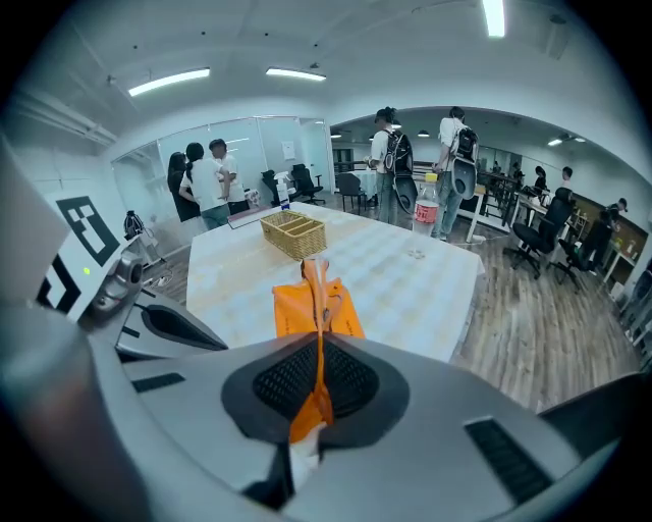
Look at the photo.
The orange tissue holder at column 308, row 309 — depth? 133 mm
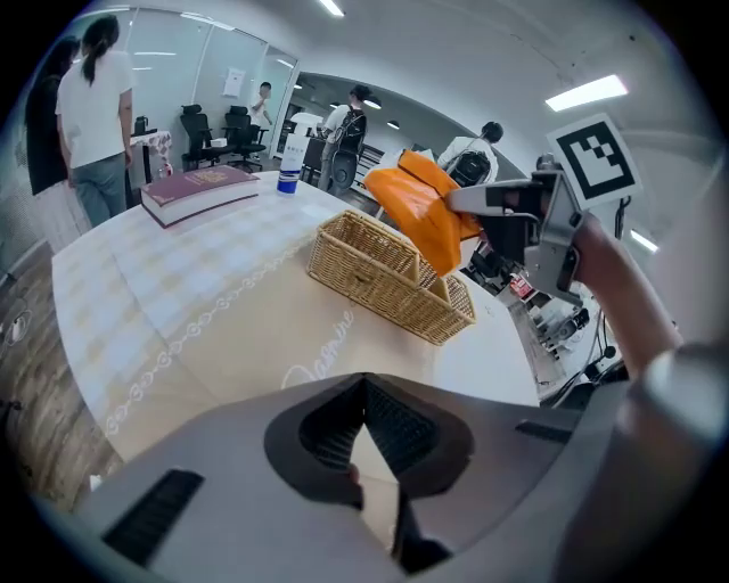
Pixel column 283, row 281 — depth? 263 mm
